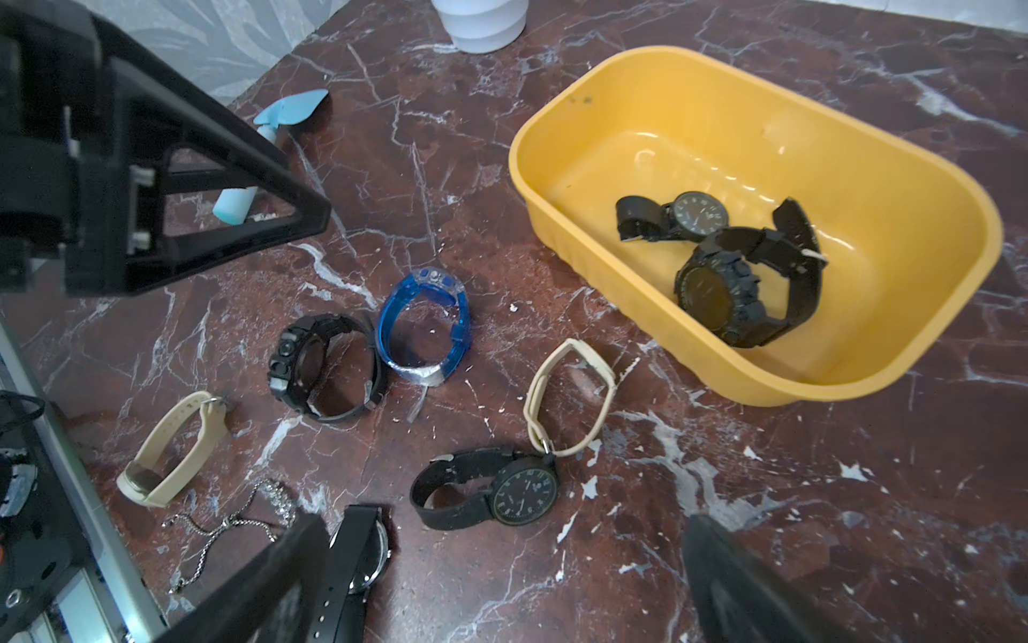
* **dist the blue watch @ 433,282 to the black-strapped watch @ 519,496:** 14.2 centimeters
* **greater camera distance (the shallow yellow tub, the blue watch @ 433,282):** The shallow yellow tub
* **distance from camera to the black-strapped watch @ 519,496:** 20.5 centimeters
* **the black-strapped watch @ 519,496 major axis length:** 8.8 centimeters
